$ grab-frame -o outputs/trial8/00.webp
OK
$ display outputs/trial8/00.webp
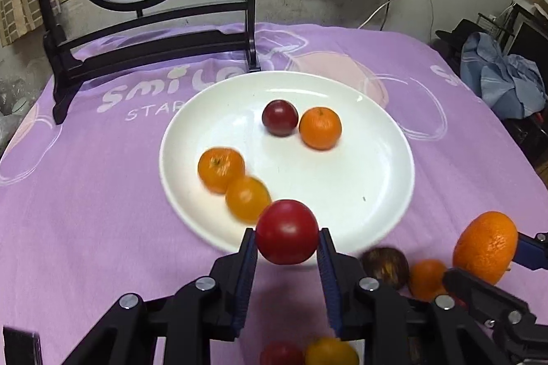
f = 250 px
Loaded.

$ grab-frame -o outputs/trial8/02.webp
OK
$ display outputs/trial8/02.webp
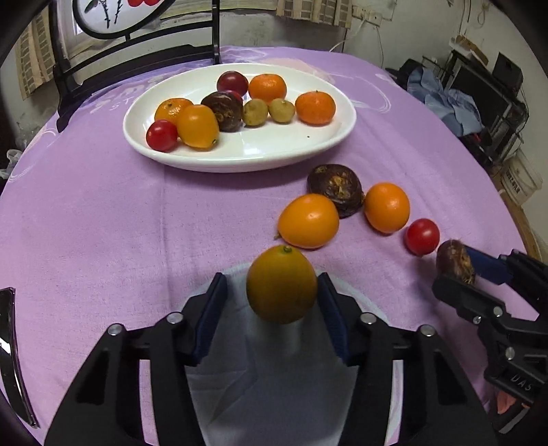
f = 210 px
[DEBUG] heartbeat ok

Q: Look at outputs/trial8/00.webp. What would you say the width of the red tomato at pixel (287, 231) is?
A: 2.8 centimeters
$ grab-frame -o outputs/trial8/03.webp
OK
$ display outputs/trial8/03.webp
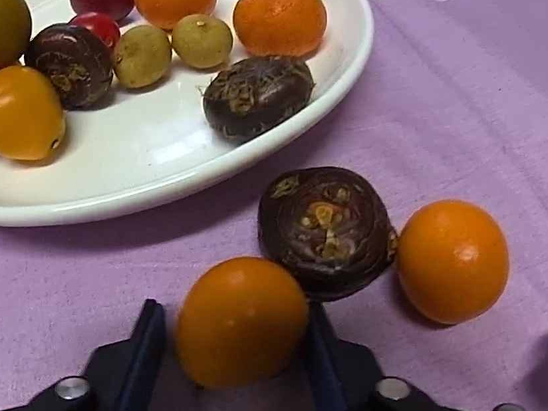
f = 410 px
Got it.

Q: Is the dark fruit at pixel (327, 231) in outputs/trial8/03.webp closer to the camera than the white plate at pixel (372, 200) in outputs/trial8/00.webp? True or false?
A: true
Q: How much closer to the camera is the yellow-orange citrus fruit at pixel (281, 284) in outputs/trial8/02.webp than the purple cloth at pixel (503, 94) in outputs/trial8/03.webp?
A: 8.2 centimeters
